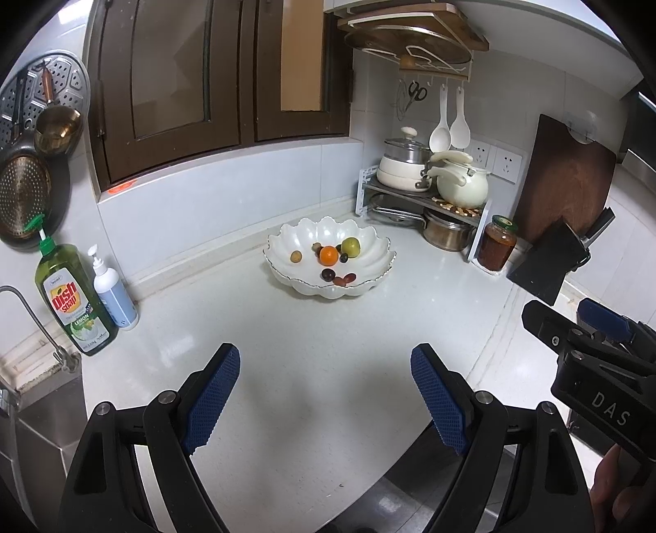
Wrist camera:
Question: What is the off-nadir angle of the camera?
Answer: 55°.

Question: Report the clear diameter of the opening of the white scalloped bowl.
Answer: 26.5 cm.

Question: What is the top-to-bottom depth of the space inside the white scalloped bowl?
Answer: 5.8 cm.

